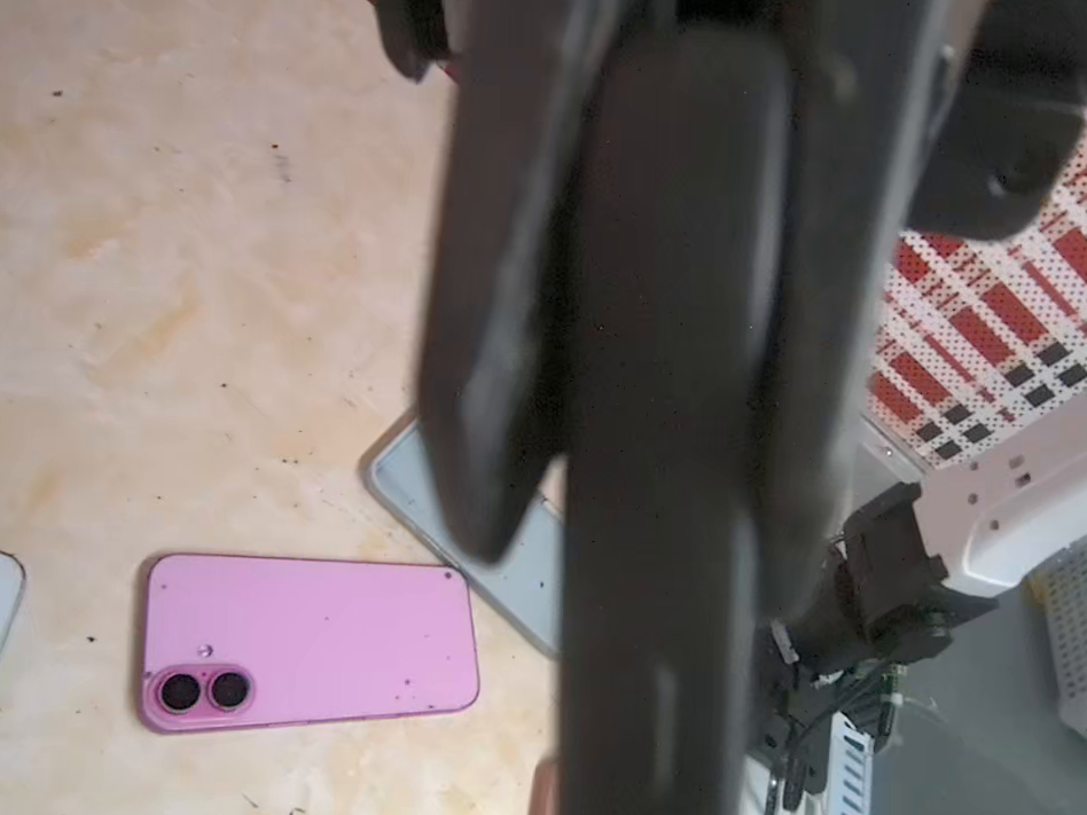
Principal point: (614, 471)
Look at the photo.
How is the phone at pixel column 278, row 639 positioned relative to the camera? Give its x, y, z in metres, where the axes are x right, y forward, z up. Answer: (-0.160, 0.347, -0.070)
